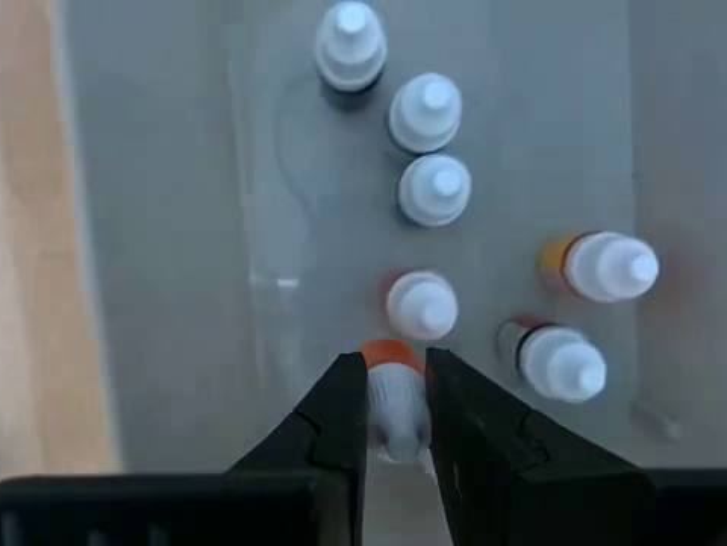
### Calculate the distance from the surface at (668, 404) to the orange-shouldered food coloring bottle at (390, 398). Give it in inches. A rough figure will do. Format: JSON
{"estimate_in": 5}

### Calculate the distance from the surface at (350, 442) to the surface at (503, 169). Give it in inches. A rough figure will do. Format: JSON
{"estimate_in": 5}

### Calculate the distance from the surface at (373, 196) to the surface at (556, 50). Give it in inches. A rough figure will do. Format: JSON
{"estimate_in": 3}

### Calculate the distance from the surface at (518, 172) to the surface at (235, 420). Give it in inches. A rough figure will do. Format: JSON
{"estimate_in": 5}

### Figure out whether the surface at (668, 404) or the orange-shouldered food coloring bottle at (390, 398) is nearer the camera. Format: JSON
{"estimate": "orange-shouldered food coloring bottle at (390, 398)"}

